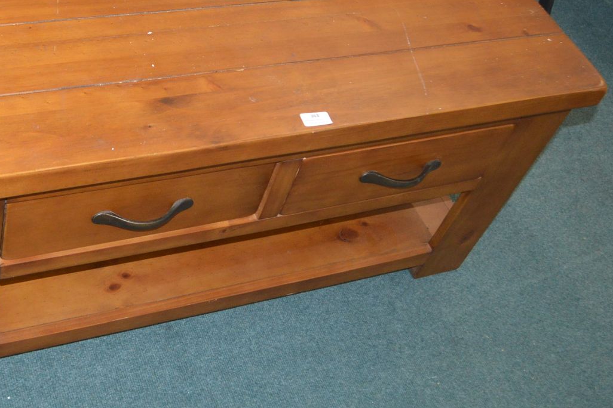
Straight-line distance, the lower shelf seen at [207, 277] to the wooden drawer front seen at [132, 205]?
~0.3 m
How much distance separates the camera from the wooden drawer front seen at [132, 205]?
~1.5 m
When you look at this picture and think about how far things are from the camera, which would you say is nearer, the lower shelf seen at [207, 277] or the wooden coffee table seen at [187, 90]?
the wooden coffee table
How far is it from the wooden coffee table seen at [187, 90] over to pixel [377, 321]?
~0.6 m
Work out how far pixel [594, 4] is from the camera's viewpoint.
~2.6 m
I'd like the distance from the camera to pixel [355, 354].
~1.8 m
Which is closer: pixel [377, 321], pixel [125, 158]?
pixel [125, 158]
